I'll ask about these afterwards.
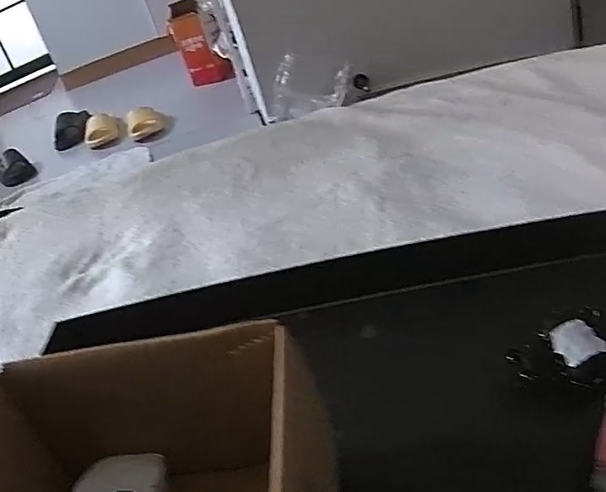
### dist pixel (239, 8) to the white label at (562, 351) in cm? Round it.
126 centimetres or so.

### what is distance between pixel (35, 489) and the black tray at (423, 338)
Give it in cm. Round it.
Somewhere around 22 centimetres.

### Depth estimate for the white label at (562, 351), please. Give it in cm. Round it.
About 30 centimetres.

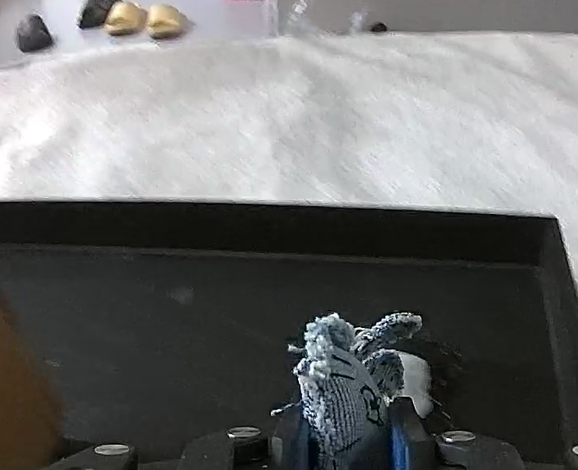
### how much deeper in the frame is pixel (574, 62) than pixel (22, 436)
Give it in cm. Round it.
Around 28 centimetres deeper.

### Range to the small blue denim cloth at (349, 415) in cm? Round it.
It's about 12 centimetres away.

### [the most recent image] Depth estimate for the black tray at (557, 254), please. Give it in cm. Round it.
Looks like 25 centimetres.

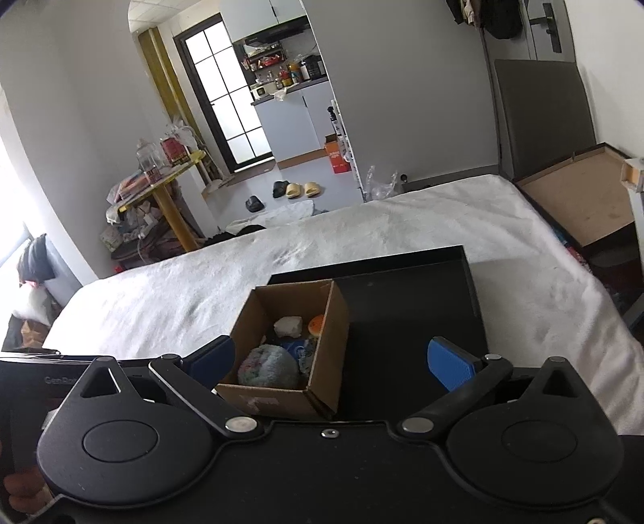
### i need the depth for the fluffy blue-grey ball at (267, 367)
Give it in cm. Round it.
Approximately 36 centimetres.

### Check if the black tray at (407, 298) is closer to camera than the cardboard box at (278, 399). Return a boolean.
false

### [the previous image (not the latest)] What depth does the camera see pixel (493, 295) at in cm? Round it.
Roughly 27 centimetres.

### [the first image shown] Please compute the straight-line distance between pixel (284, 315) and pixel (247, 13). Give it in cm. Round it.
About 115 centimetres apart.

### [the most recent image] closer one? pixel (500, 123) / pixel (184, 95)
Pixel (500, 123), by the look of it.

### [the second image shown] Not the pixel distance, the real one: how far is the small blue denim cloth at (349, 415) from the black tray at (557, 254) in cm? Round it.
About 17 centimetres apart.

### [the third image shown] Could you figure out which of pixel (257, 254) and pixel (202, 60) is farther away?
Looks like pixel (202, 60).

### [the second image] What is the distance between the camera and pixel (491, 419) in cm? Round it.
Its depth is about 22 centimetres.

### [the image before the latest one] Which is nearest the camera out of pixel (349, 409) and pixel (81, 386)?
Pixel (349, 409) is closer to the camera.

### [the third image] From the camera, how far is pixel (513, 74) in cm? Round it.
59 centimetres or so.

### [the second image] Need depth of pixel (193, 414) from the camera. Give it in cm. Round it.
24 centimetres.

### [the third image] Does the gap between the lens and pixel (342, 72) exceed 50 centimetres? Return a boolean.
true

